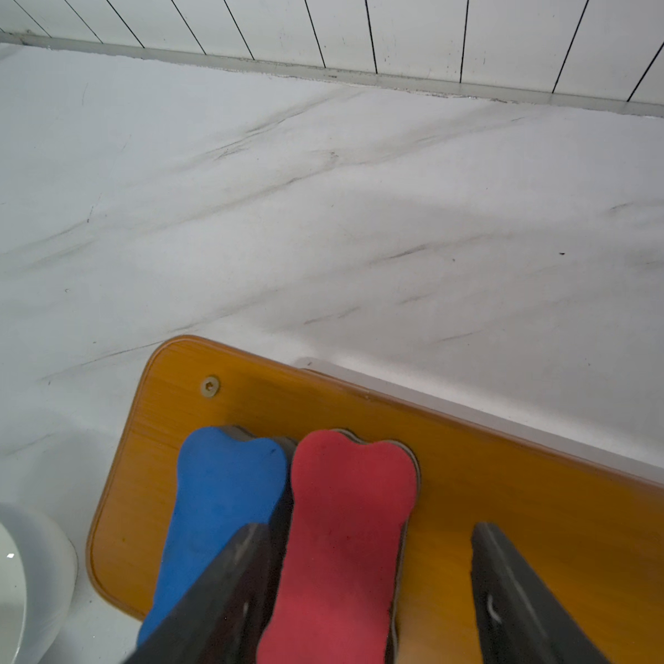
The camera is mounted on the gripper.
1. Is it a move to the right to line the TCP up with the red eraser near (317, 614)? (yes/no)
No.
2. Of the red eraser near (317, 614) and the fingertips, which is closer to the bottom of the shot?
The red eraser near (317, 614).
